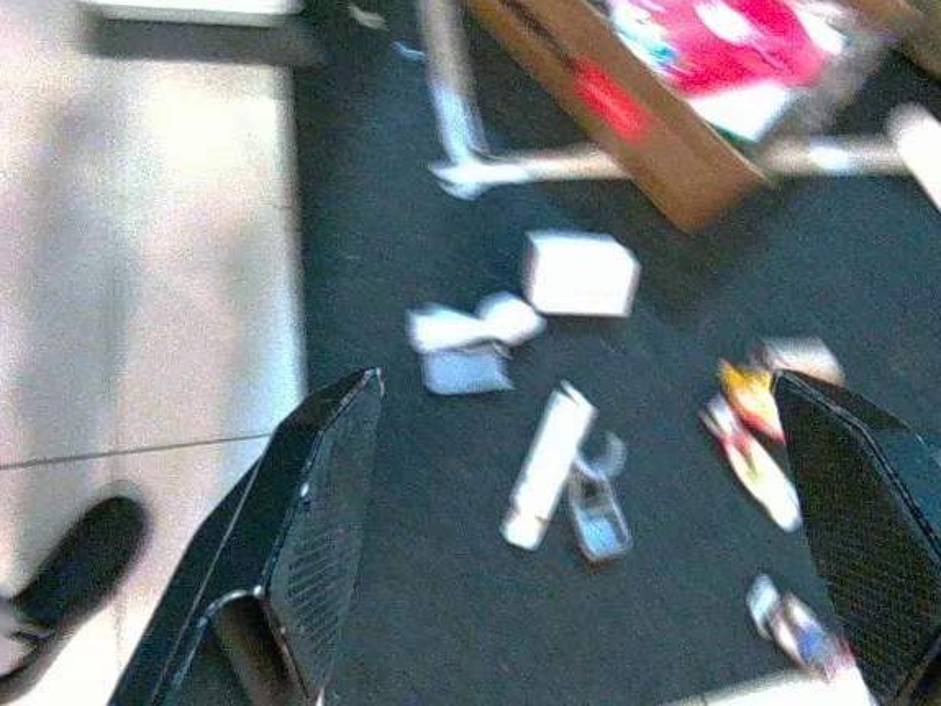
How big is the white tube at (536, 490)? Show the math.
True size: about 17.5 cm
Opposite edges: (513, 544), (578, 394)
Size in pixels = sqrt((578 - 513)^2 + (544 - 394)^2) = 163 px
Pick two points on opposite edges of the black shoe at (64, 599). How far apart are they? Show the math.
True size: about 6.1 cm
Opposite edges: (36, 575), (86, 618)
Size in pixels = sqrt((86 - 36)^2 + (618 - 575)^2) = 66 px
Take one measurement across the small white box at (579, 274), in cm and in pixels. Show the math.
True size: about 9.5 cm
Opposite edges: (578, 315), (582, 233)
Size in pixels = sqrt((582 - 578)^2 + (315 - 233)^2) = 82 px
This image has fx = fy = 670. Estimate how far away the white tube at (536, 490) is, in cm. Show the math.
Distance from the camera = focal length * true size / size in pixels = 670 * 17.5 / 163 = 71.9 cm
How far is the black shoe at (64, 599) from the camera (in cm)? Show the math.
Distance from the camera = focal length * true size / size in pixels = 670 * 6.1 / 66 = 61.9 cm
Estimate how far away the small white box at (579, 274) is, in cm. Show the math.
Distance from the camera = focal length * true size / size in pixels = 670 * 9.5 / 82 = 77.6 cm
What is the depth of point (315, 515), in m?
0.078
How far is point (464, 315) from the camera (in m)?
0.754
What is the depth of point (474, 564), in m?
0.708
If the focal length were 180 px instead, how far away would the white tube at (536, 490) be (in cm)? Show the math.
Distance from the camera = focal length * true size / size in pixels = 180 * 17.5 / 163 = 19.3 cm
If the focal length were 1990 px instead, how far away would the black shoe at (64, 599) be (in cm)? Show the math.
Distance from the camera = focal length * true size / size in pixels = 1990 * 6.1 / 66 = 183.9 cm
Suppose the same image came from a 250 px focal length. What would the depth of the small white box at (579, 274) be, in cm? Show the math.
Distance from the camera = focal length * true size / size in pixels = 250 * 9.5 / 82 = 29.0 cm
